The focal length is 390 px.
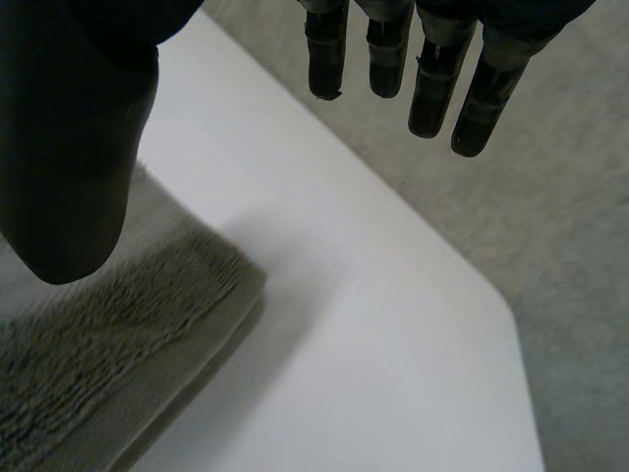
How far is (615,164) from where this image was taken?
19.51 inches

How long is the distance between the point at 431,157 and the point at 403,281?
232 mm

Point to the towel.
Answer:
[108,363]

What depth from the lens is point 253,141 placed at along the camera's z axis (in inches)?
17.71

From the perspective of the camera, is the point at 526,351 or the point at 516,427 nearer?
the point at 516,427

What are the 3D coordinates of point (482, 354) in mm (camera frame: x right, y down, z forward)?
(189, 135, 425)

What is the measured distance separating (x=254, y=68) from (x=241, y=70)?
41 millimetres

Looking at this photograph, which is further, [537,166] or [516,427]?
[537,166]

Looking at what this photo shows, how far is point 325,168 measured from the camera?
0.514 metres

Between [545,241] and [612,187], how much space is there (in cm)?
10.6

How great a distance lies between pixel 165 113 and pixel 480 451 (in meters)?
0.415

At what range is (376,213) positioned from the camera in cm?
51.8

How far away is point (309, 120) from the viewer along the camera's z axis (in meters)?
0.585

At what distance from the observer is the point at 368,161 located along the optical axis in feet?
1.995

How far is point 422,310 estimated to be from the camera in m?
0.410

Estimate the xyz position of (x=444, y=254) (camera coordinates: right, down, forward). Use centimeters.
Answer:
(19.6, 3.1, 56.6)

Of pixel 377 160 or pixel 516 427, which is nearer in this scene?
pixel 516 427

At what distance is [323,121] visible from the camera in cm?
61.0
